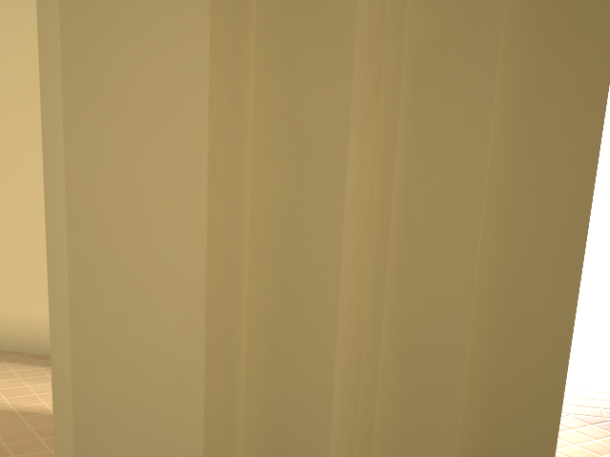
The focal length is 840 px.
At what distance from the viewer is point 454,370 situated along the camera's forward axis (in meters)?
2.96

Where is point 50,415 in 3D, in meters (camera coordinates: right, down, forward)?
(-2.34, 1.69, 7.46)

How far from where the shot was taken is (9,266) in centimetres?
946

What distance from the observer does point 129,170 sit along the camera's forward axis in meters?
1.95

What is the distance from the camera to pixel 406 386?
9.84ft

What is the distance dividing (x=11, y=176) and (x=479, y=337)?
6828mm

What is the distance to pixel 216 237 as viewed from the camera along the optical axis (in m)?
2.00

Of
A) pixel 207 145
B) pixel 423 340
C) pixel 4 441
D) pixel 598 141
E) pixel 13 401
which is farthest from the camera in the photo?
pixel 13 401

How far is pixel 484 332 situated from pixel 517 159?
0.79 meters

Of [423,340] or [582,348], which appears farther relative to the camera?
[582,348]

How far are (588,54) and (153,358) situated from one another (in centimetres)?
253

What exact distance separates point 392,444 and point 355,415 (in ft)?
1.21

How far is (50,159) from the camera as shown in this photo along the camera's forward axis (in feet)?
7.80

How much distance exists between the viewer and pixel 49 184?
93.9 inches

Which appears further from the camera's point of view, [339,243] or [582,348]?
[582,348]

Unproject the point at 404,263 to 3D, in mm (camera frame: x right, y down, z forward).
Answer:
(348, 123, 2959)

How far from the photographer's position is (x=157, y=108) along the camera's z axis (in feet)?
6.32

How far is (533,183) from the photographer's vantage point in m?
3.81

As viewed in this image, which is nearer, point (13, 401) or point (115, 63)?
point (115, 63)

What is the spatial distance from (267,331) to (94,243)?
551 mm

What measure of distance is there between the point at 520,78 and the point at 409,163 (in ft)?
3.63

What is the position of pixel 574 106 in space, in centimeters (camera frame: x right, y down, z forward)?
(114, -50, 375)

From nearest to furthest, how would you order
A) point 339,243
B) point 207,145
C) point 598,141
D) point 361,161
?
point 207,145 < point 339,243 < point 361,161 < point 598,141
